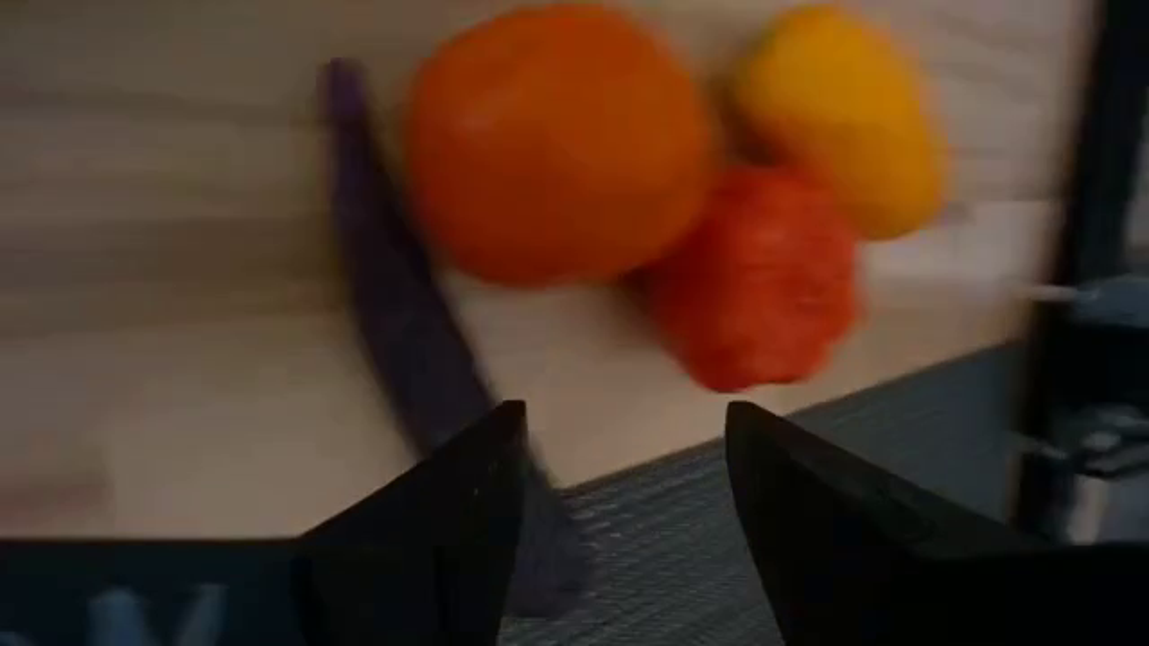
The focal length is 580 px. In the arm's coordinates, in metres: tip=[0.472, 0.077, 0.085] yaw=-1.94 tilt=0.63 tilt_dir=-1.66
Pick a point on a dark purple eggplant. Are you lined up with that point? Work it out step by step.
Dark purple eggplant: at (399, 305)
Going straight down, the gripper lands at: (481, 361)
Offset right in the picture ~ -0.022 m
Offset up in the picture ~ 0.018 m
Picture right, in the arm's axes = (cos(yaw), sin(yaw)) = (cos(-1.94), sin(-1.94)) = (-0.361, -0.933)
Picture up, in the arm's axes = (-sin(yaw), cos(yaw)) = (0.933, -0.361)
Move = offset right * picture right + offset up * picture up = -0.022 * (-0.361, -0.933) + 0.018 * (0.933, -0.361) = (0.025, 0.014) m
New position = tip + move = (0.472, 0.077) + (0.025, 0.014) = (0.497, 0.091) m
Length of the move = sqrt(0.025**2 + 0.014**2) = 0.029 m
Lined up (within 0.02 m)? 0.029 >= 0.02, so no
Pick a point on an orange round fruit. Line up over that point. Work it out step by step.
Orange round fruit: at (552, 144)
Going straight down, the gripper lands at: (481, 361)
Offset right in the picture ~ -0.004 m
Offset up in the picture ~ 0.054 m
Picture right, in the arm's axes = (cos(yaw), sin(yaw)) = (cos(-1.94), sin(-1.94)) = (-0.361, -0.933)
Picture up, in the arm's axes = (-sin(yaw), cos(yaw)) = (0.933, -0.361)
Move = offset right * picture right + offset up * picture up = -0.004 * (-0.361, -0.933) + 0.054 * (0.933, -0.361) = (0.052, -0.016) m
New position = tip + move = (0.472, 0.077) + (0.052, -0.016) = (0.524, 0.061) m
Length of the move = sqrt(0.052**2 + (-0.016)**2) = 0.054 m
Lined up to begin with (within 0.02 m)? 0.054 >= 0.02, so no
